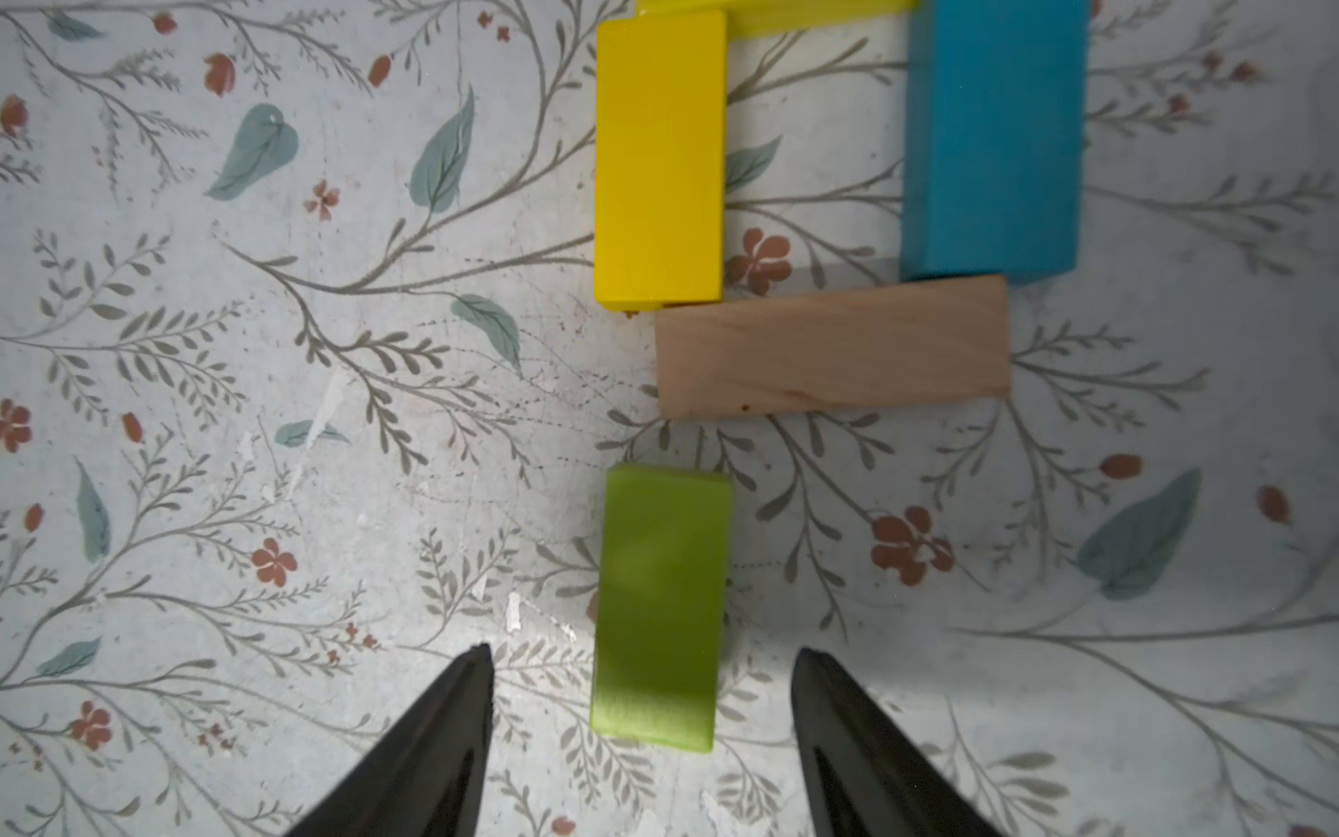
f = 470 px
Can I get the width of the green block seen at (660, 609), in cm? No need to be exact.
3 centimetres
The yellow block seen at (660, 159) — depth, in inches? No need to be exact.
4 inches
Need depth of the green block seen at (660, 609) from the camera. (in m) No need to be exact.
0.11 metres
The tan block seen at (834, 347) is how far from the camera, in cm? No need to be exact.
10 centimetres
